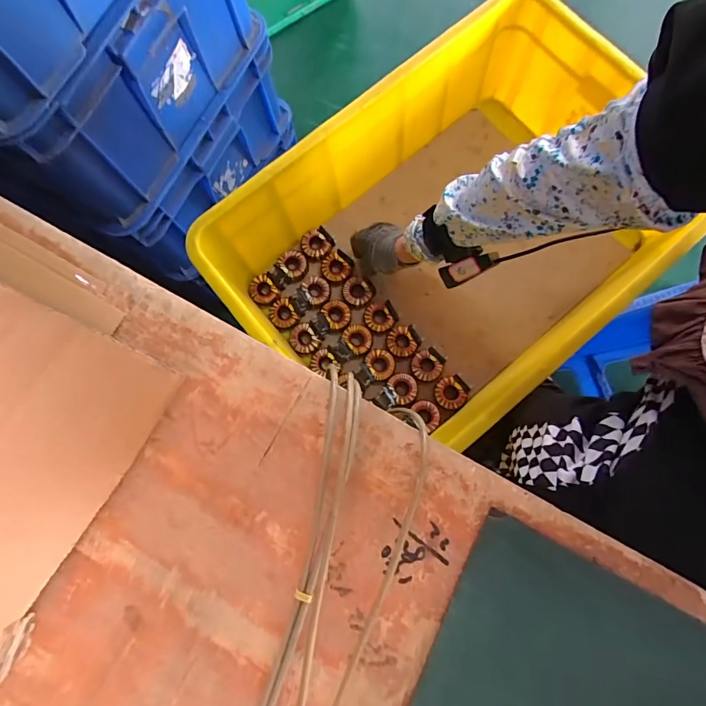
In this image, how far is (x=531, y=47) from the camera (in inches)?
23.61

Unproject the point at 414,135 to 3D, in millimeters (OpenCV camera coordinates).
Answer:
(99, -347, 665)

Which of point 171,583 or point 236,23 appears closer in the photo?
point 171,583

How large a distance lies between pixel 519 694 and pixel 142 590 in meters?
0.178

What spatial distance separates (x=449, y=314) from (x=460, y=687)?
0.529 metres

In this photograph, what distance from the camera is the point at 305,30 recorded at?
3.527 ft

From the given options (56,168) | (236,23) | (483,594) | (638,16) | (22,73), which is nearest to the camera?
(483,594)

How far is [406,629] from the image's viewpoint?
199mm

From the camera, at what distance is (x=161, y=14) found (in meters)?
0.477

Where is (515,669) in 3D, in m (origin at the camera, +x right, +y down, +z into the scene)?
(0.073, 0.140, 0.191)

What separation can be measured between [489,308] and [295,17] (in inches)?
37.05

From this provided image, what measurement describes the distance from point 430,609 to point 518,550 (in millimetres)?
49

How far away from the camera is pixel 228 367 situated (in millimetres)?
229

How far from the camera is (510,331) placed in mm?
663

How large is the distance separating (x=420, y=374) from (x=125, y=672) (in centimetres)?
50.2

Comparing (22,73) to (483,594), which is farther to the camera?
(22,73)

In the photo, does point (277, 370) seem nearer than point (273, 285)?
Yes

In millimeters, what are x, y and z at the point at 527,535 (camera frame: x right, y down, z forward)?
(83, 86, 201)

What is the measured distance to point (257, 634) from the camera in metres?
0.203

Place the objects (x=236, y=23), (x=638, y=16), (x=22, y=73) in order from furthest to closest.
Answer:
(x=638, y=16)
(x=236, y=23)
(x=22, y=73)

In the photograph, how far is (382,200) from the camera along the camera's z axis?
0.696m

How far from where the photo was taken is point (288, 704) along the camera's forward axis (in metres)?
0.196

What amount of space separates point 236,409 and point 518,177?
0.317 m
